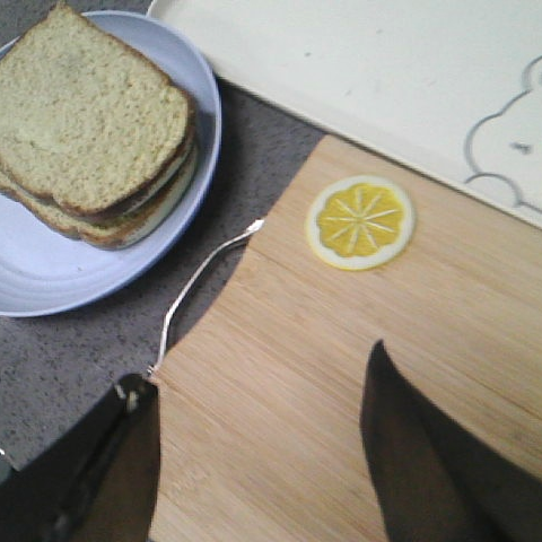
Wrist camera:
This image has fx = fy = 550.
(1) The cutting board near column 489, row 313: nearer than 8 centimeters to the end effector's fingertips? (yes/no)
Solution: no
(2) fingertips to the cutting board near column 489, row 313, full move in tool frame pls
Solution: right 11.7 centimeters; down 5.3 centimeters; forward 15.4 centimeters
